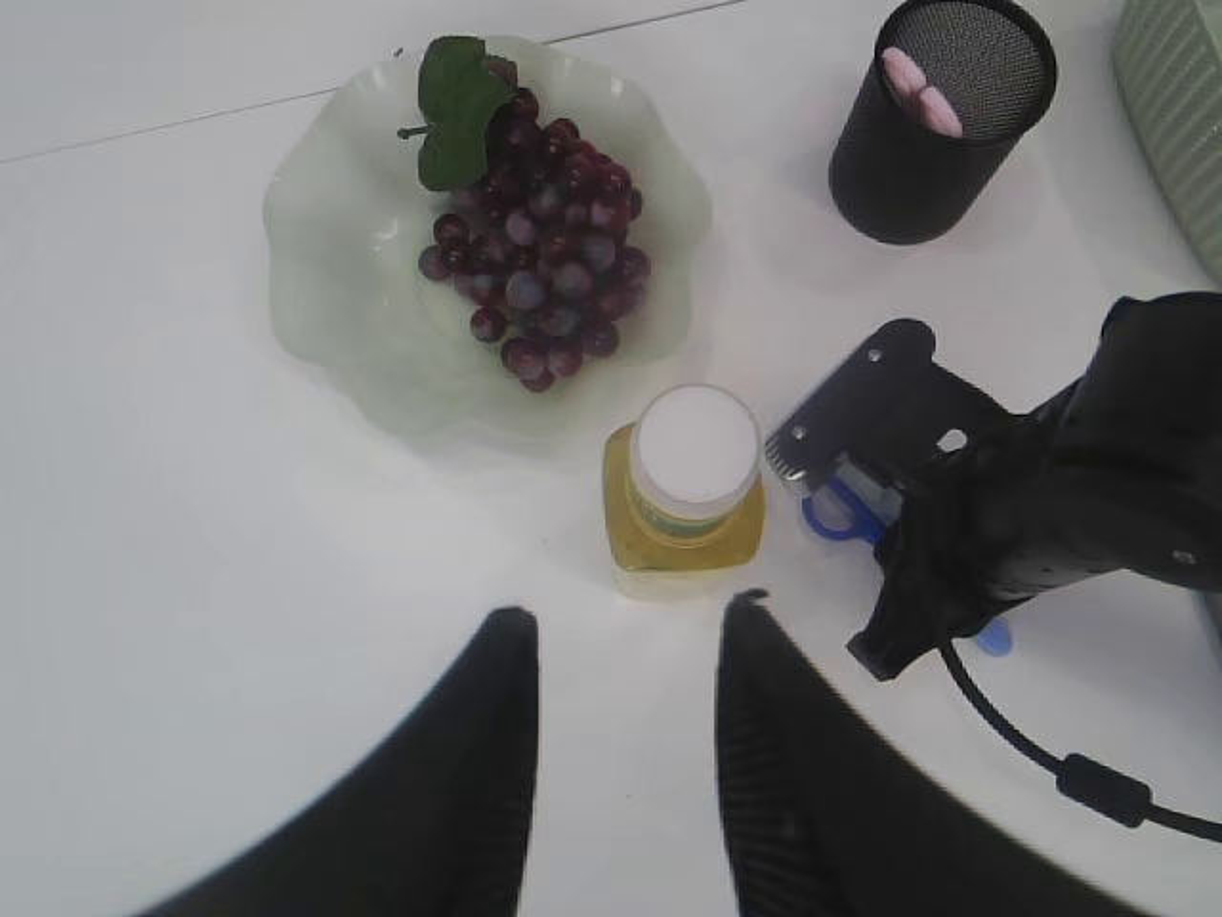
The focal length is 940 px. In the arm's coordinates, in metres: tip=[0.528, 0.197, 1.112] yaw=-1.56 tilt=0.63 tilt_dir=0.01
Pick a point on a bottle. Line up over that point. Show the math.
Bottle: pixel (692, 480)
Going straight down, the gripper lands at: (617, 677)
Offset right in the picture ≈ 0.021 m
Offset up in the picture ≈ 0.057 m
Picture right, in the arm's axes = (cos(yaw), sin(yaw)) = (cos(-1.56), sin(-1.56)) = (0.011, -1.000)
Picture up, in the arm's axes = (-sin(yaw), cos(yaw)) = (1.000, 0.011)
Move = offset right × picture right + offset up × picture up = 0.021 × (0.011, -1.000) + 0.057 × (1.000, 0.011) = (0.057, -0.020) m
Target = tip + move = (0.528, 0.197) + (0.057, -0.020) = (0.585, 0.177) m
Distance to move = √(0.057² + (-0.020)²) = 0.060 m
Already lined up (within 0.02 m)? 0.060 ≥ 0.02, so no
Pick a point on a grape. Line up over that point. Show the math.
Grape: pixel (545, 268)
Going straight down, the gripper lands at: (617, 677)
Offset right in the picture ≈ -0.035 m
Offset up in the picture ≈ 0.184 m
Picture right, in the arm's axes = (cos(yaw), sin(yaw)) = (cos(-1.56), sin(-1.56)) = (0.011, -1.000)
Picture up, in the arm's axes = (-sin(yaw), cos(yaw)) = (1.000, 0.011)
Move = offset right × picture right + offset up × picture up = -0.035 × (0.011, -1.000) + 0.184 × (1.000, 0.011) = (0.184, 0.037) m
Target = tip + move = (0.528, 0.197) + (0.184, 0.037) = (0.712, 0.234) m
Distance to move = √(0.184² + 0.037²) = 0.188 m
Already lined up (within 0.02 m)? 0.188 ≥ 0.02, so no
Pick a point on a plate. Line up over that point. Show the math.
Plate: pixel (327, 287)
Going straight down, the gripper lands at: (617, 677)
Offset right in the picture ≈ -0.149 m
Offset up in the picture ≈ 0.190 m
Picture right, in the arm's axes = (cos(yaw), sin(yaw)) = (cos(-1.56), sin(-1.56)) = (0.011, -1.000)
Picture up, in the arm's axes = (-sin(yaw), cos(yaw)) = (1.000, 0.011)
Move = offset right × picture right + offset up × picture up = -0.149 × (0.011, -1.000) + 0.190 × (1.000, 0.011) = (0.188, 0.151) m
Target = tip + move = (0.528, 0.197) + (0.188, 0.151) = (0.716, 0.348) m
Distance to move = √(0.188² + 0.151²) = 0.241 m
Already lined up (within 0.02 m)? 0.241 ≥ 0.02, so no
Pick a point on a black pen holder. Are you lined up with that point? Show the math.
Black pen holder: pixel (905, 182)
Going straight down, the gripper lands at: (617, 677)
Offset right in the picture ≈ 0.140 m
Offset up in the picture ≈ 0.237 m
Picture right, in the arm's axes = (cos(yaw), sin(yaw)) = (cos(-1.56), sin(-1.56)) = (0.011, -1.000)
Picture up, in the arm's axes = (-sin(yaw), cos(yaw)) = (1.000, 0.011)
Move = offset right × picture right + offset up × picture up = 0.140 × (0.011, -1.000) + 0.237 × (1.000, 0.011) = (0.239, -0.137) m
Target = tip + move = (0.528, 0.197) + (0.239, -0.137) = (0.767, 0.060) m
Distance to move = √(0.239² + (-0.137)²) = 0.275 m
Lined up (within 0.02 m)? 0.275 ≥ 0.02, so no
